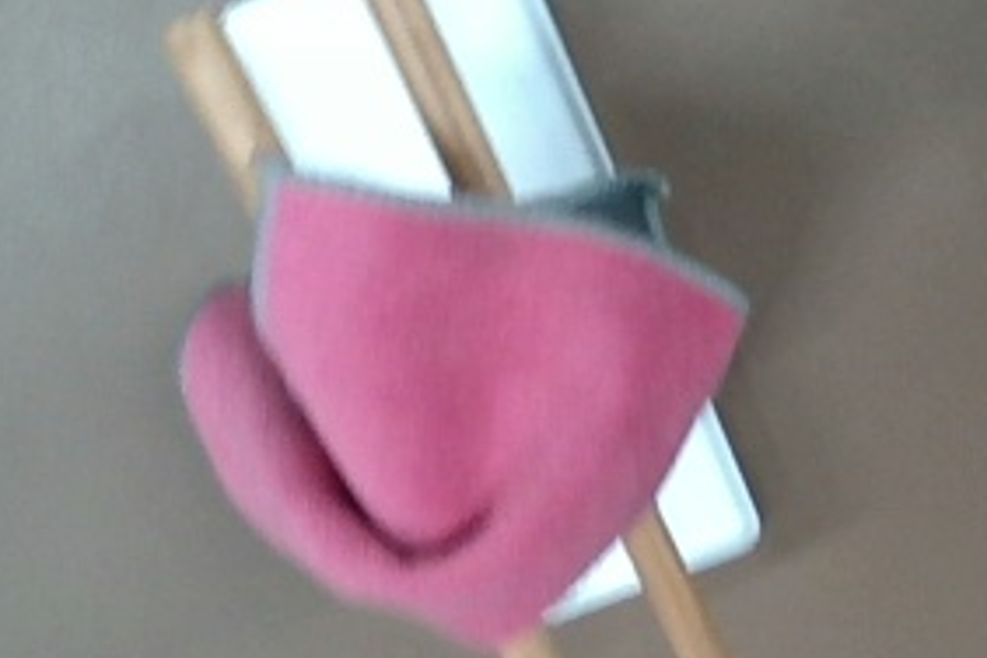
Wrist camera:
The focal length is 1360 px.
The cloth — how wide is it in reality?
Approx. 118 mm.

